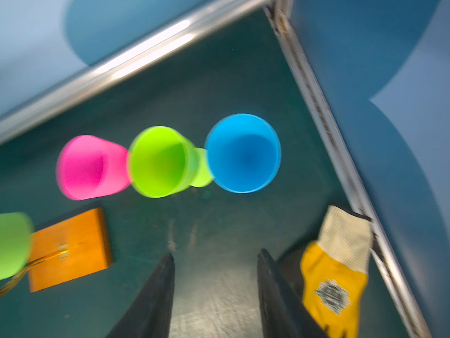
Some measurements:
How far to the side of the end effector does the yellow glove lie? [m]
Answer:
Right by 0.191 m
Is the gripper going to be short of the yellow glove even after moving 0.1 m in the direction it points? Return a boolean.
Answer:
True
